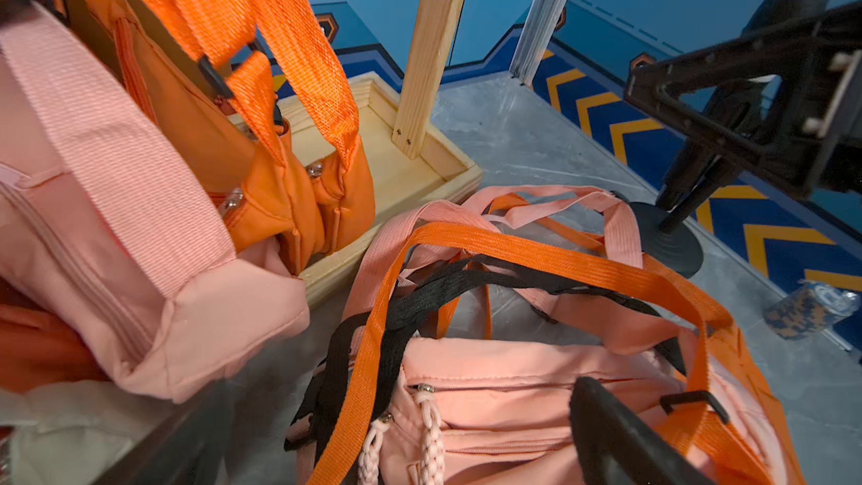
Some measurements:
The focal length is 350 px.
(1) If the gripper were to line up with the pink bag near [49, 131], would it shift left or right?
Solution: Left.
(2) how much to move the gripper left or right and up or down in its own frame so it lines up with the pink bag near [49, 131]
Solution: 0.126 meters to the left, then 0.052 meters up.
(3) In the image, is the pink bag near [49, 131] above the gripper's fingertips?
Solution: Yes.
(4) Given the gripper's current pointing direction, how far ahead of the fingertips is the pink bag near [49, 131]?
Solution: 0.060 meters.
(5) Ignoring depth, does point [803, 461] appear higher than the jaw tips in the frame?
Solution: No.
